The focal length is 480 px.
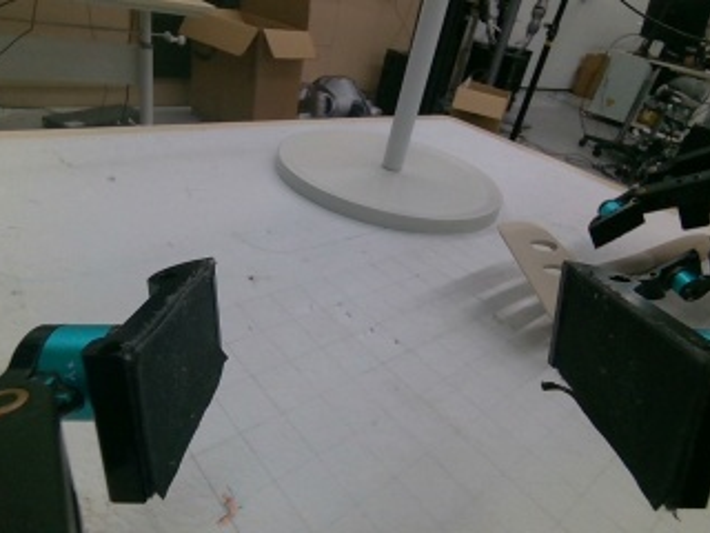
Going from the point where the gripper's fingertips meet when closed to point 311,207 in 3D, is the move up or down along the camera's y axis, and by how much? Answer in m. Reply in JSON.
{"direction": "up", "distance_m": 0.051}

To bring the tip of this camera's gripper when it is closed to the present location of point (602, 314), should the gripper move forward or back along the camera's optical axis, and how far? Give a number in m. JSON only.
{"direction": "back", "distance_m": 0.026}

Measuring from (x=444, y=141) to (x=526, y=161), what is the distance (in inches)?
4.23

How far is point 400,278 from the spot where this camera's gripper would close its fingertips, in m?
0.194

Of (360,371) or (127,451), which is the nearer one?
(127,451)

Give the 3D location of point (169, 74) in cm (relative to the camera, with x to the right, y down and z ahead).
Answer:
(-91.8, -95.1, 233.1)

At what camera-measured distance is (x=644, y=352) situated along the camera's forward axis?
2.99 inches

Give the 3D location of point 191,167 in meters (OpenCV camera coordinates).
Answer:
(-0.134, -0.081, 0.390)

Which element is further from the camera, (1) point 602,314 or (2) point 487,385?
(2) point 487,385

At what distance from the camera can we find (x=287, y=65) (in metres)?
2.181

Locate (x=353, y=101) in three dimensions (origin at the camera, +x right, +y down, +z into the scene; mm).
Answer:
(-8, -864, 2505)

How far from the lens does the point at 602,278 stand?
0.300ft

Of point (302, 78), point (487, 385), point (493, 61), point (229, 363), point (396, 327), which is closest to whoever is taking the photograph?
point (229, 363)

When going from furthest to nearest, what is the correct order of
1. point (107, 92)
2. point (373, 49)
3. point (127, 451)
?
point (373, 49)
point (107, 92)
point (127, 451)

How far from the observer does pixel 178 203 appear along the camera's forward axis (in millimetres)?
333

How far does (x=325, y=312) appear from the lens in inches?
10.22

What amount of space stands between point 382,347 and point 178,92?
2528 mm

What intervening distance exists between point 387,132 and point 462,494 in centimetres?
48.2

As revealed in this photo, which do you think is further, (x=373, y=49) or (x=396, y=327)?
(x=373, y=49)

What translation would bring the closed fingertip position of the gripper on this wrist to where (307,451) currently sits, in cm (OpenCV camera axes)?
(-2.5, 6.5, 7.0)

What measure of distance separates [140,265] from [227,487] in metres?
0.145

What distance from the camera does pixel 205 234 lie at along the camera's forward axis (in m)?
0.303

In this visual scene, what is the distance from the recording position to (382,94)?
3.223 meters

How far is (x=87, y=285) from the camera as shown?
238 millimetres

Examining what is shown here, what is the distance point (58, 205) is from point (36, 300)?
0.101 m

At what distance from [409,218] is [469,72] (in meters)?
3.636

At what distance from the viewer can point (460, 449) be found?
20.0 cm
